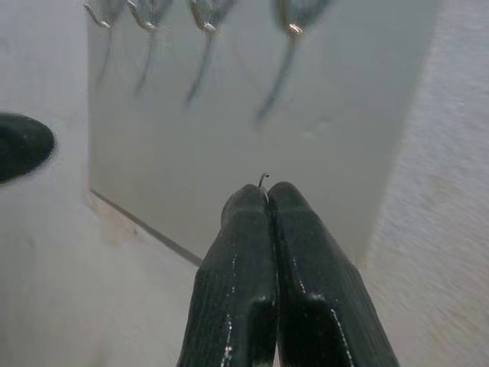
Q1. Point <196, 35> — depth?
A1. It's roughly 198 mm from the lens.

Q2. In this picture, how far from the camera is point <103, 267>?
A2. The depth is 355 mm.

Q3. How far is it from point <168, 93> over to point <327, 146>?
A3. 128 mm

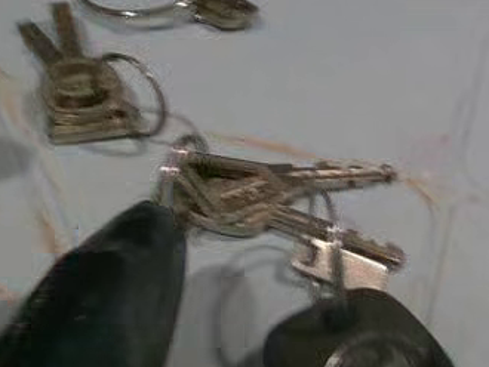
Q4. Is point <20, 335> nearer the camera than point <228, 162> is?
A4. Yes.

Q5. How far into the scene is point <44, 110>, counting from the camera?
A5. Looks like 158 mm.

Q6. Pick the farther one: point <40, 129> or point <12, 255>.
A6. I think point <40, 129>.

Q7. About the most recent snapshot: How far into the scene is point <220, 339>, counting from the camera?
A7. The depth is 115 mm.

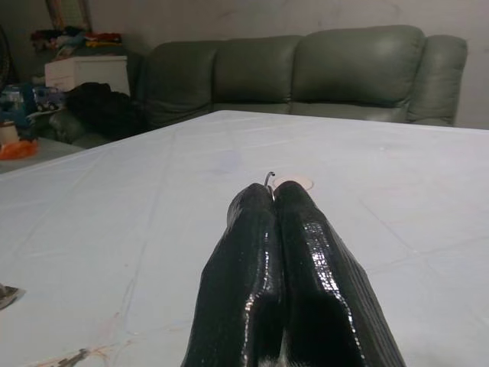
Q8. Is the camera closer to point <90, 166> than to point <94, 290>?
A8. No.

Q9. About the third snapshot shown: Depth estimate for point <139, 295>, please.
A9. Maybe 217 mm.

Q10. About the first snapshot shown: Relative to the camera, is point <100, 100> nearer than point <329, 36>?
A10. No.

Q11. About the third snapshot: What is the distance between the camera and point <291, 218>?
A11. Somewhere near 73 mm.

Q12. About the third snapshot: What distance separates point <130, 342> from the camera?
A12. It's 182 mm away.

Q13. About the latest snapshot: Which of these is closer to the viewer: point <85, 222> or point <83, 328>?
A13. I'd say point <83, 328>.

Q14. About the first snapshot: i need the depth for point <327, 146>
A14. 154 mm.

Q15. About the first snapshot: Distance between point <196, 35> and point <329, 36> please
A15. About 93 mm apart.

